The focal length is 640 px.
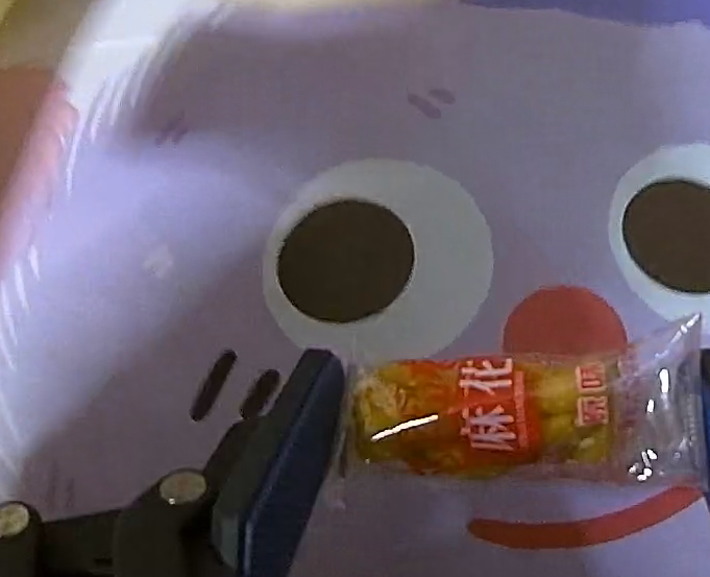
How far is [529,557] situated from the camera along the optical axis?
0.464 ft

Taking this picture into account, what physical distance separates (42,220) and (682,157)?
0.22 meters

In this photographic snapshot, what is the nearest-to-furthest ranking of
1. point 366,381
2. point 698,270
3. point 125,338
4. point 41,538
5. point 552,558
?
point 41,538 → point 366,381 → point 552,558 → point 698,270 → point 125,338

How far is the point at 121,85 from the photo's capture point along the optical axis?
9.19 inches

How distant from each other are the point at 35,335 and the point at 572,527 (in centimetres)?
16.8

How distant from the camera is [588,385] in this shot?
9.9 cm

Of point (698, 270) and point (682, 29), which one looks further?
point (682, 29)

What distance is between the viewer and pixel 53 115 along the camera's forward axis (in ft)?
0.77

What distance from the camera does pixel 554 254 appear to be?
17.3 cm

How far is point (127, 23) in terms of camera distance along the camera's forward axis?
0.25 meters

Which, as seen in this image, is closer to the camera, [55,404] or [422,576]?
[422,576]

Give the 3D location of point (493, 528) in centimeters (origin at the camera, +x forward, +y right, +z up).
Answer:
(14.6, 3.1, -5.9)

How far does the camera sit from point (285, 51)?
22.5cm

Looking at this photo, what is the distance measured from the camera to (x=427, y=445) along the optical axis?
0.344ft

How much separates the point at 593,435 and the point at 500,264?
0.272ft

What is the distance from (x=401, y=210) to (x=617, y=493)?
0.327 ft

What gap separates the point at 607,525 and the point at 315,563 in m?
0.07

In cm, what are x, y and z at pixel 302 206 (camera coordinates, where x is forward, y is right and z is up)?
(19.4, -1.6, 2.5)

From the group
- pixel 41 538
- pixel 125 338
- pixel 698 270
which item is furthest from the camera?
pixel 125 338

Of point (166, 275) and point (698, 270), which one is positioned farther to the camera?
point (166, 275)

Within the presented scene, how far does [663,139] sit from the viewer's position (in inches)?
7.16

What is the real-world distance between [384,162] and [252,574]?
5.67 inches

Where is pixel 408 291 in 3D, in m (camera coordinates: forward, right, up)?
(0.176, 0.015, -0.001)
